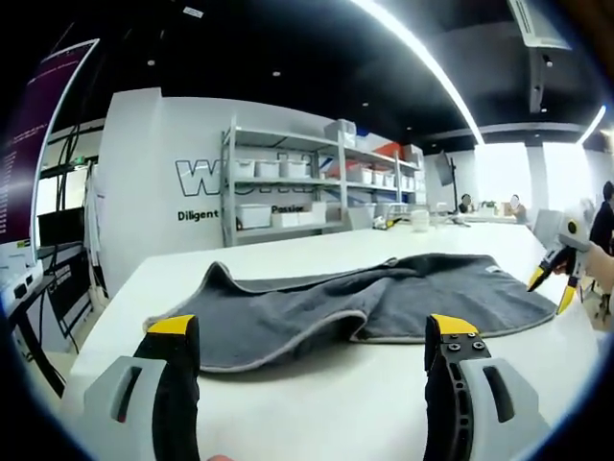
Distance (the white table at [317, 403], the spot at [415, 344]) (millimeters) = 135
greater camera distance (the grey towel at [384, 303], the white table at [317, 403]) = grey towel
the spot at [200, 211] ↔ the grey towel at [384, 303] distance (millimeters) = 2479
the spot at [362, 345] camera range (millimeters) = 206
